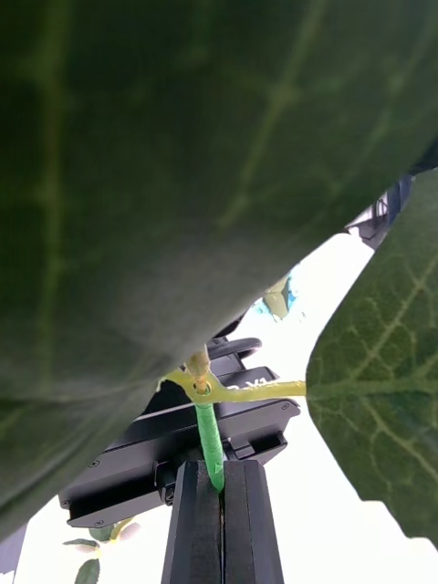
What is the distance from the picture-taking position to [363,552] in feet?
1.18

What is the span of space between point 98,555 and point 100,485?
1.214ft

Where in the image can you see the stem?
(210, 443)

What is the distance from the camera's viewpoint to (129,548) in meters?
0.42

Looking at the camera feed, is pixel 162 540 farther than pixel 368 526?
Yes

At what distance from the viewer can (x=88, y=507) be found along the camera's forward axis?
6.11 inches

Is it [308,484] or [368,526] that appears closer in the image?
[368,526]

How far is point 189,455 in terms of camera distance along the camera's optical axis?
15.5 cm

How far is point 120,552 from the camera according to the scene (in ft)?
1.39

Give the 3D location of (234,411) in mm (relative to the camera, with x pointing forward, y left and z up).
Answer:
(159, -9, -53)

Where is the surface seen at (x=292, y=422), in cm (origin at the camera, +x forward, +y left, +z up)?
(50.3, -11.0, -18.3)

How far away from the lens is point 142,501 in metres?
0.17

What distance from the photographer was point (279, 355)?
0.61m

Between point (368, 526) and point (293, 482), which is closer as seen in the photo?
point (368, 526)

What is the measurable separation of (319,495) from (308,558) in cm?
6.6

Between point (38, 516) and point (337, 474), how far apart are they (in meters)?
0.41

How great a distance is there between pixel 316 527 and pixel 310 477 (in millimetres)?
57

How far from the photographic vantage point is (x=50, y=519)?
18.95 inches
